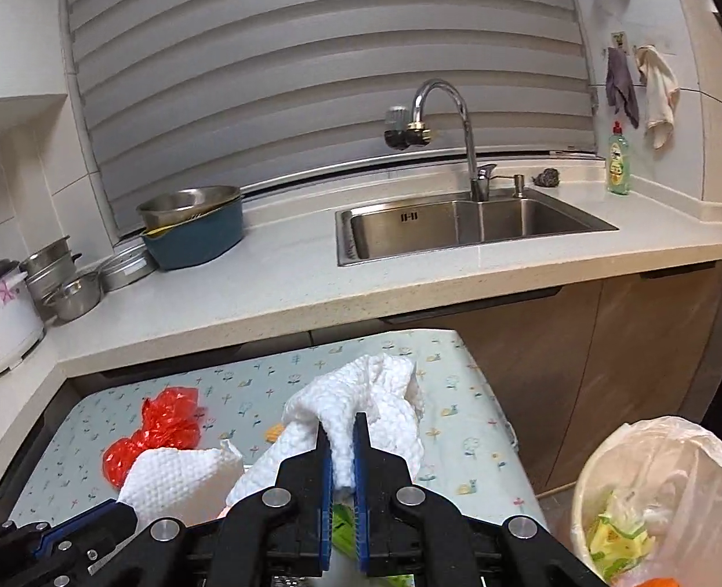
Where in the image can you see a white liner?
(660, 522)

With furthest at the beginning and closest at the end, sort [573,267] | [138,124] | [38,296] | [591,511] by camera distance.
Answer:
1. [138,124]
2. [38,296]
3. [573,267]
4. [591,511]

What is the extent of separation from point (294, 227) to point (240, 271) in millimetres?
256

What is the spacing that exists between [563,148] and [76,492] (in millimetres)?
1479

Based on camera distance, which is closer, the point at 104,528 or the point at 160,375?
the point at 104,528

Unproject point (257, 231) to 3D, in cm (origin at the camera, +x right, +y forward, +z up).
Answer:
(-27.8, 94.7, 17.5)

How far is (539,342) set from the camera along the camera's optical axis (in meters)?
0.571

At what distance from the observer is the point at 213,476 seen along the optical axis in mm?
164

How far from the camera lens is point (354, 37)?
2.728ft

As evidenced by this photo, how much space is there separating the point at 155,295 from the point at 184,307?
0.163 m

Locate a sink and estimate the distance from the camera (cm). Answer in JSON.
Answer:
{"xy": [457, 227], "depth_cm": 96.1}

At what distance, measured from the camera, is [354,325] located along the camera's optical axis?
517 mm

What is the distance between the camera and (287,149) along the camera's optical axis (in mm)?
968

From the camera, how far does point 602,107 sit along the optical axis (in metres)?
0.898

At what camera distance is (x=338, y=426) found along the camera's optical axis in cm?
11.8

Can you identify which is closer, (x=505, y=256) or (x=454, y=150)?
(x=505, y=256)

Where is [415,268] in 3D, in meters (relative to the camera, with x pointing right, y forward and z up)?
(0.082, 0.536, 0.038)

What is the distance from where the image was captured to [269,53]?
2.719 ft

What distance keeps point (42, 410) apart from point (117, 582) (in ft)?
2.126
